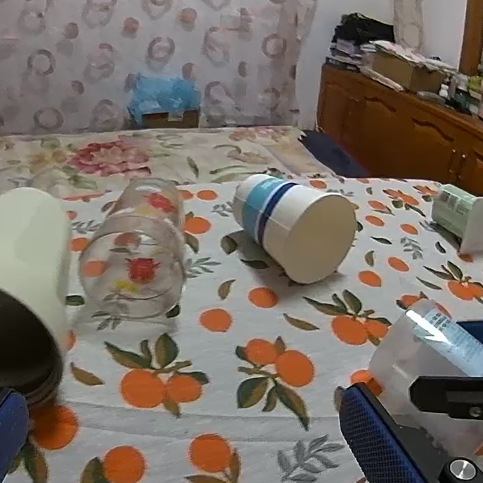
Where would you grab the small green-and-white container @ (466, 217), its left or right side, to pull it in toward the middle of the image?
Left.
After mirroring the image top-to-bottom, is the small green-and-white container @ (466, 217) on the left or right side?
Right.
